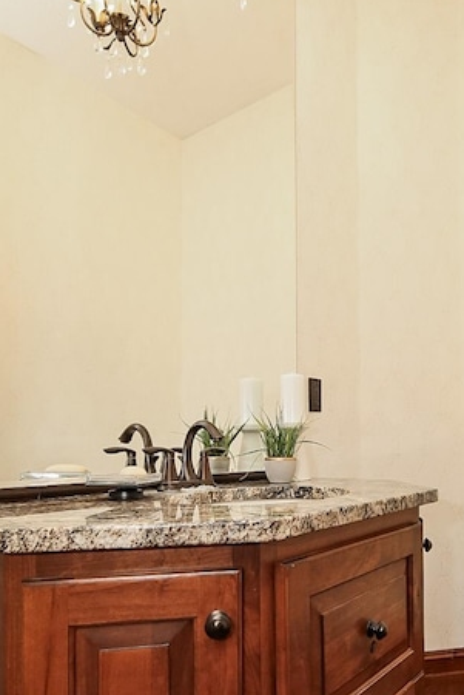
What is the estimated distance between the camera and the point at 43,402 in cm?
131

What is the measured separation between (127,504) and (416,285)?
1.59 m

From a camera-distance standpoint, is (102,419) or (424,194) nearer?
(102,419)

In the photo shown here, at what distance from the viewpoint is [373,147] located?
2.37 metres

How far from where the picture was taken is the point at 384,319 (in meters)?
2.27

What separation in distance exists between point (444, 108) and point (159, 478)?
196 cm

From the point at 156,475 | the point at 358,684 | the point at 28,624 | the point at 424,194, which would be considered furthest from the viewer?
the point at 424,194

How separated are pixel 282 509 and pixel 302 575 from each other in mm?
132

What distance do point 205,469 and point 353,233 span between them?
1.25 metres

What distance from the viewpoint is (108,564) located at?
31.6 inches

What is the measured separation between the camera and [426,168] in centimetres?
240

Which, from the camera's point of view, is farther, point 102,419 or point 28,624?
point 102,419

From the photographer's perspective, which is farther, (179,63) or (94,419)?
(179,63)

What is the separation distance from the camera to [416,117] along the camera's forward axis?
243cm

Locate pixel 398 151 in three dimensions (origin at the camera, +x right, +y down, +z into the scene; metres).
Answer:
(0.66, -0.74, 2.39)

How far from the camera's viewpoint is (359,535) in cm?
104

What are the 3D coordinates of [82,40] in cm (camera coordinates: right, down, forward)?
(-31, -65, 150)

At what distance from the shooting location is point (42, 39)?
4.70 feet

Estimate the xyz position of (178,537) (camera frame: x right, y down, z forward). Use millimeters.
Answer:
(-71, 263, 807)

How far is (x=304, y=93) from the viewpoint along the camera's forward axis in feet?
6.81

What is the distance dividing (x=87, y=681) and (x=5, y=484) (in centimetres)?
52

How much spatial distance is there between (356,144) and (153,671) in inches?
81.3

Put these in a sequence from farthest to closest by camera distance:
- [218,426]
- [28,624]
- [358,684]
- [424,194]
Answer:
[424,194]
[218,426]
[358,684]
[28,624]
